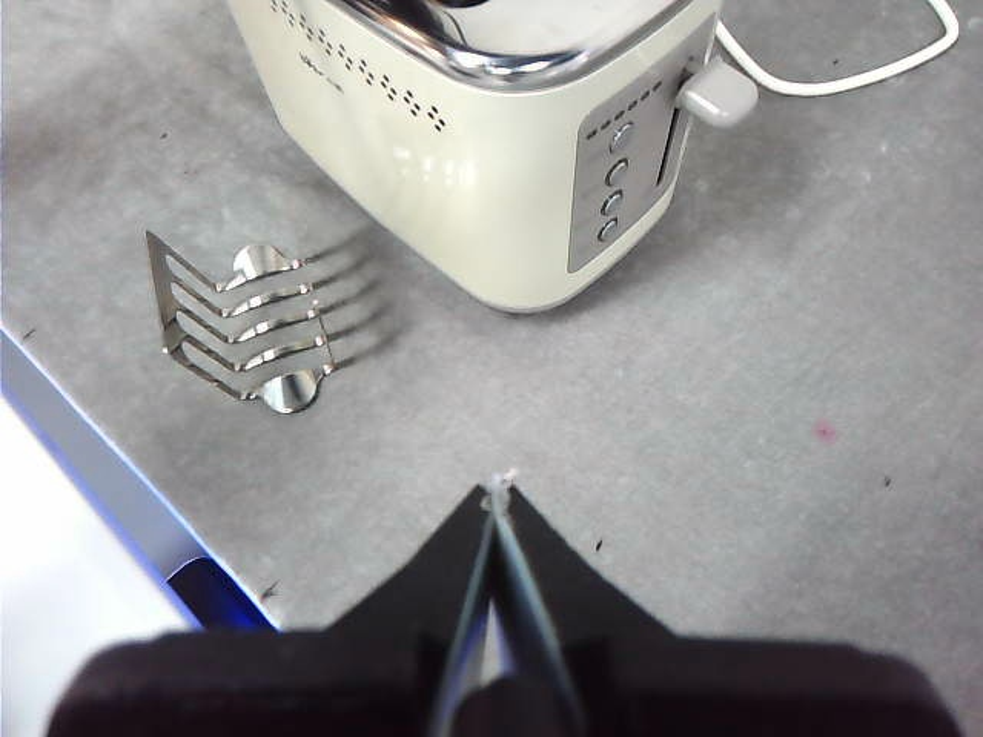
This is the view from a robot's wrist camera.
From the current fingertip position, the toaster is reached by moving 3 mm to the right, 59 mm up and 163 mm forward.
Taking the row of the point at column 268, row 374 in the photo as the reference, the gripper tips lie below it.
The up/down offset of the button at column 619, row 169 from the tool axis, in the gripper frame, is 42 mm up.
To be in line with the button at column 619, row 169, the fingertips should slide 53 mm to the right.
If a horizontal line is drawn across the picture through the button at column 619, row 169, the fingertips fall below it.
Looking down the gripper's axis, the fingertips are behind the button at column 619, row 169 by 209 mm.
